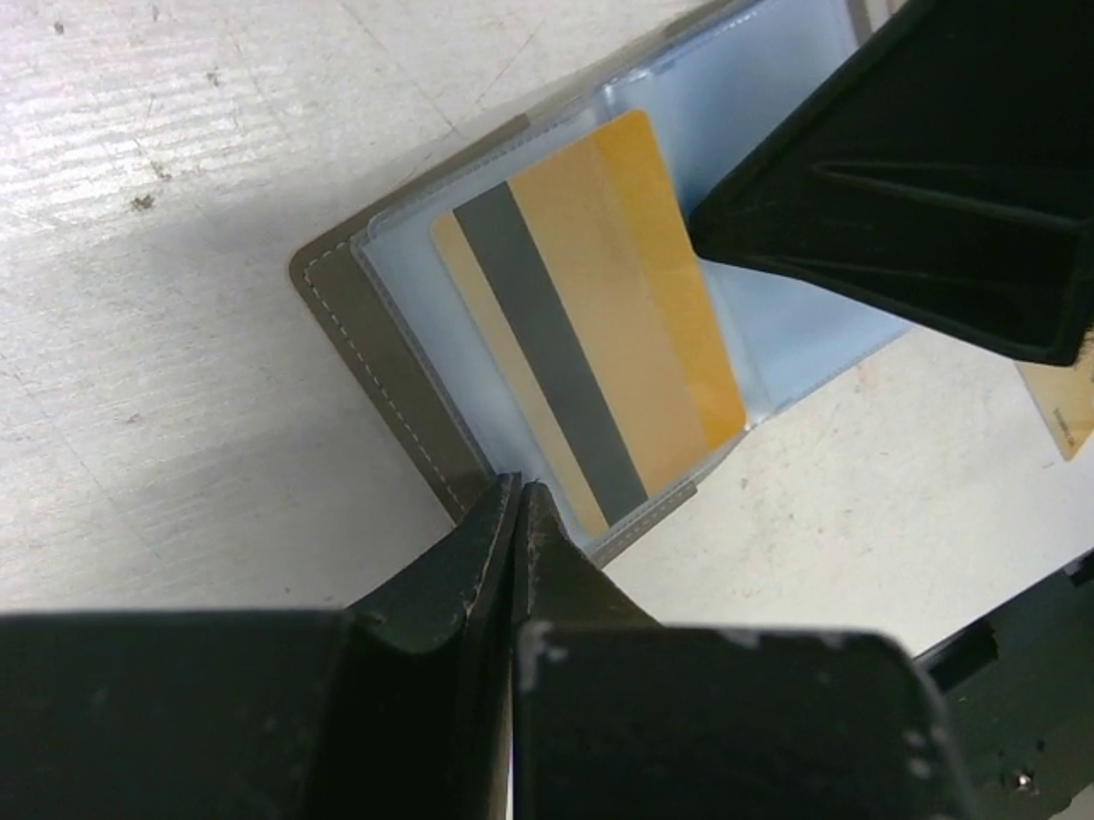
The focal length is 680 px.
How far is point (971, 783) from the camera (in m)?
0.301
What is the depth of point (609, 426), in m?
0.157
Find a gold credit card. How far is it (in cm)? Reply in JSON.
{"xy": [571, 263], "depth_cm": 14.4}
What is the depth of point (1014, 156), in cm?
10.4
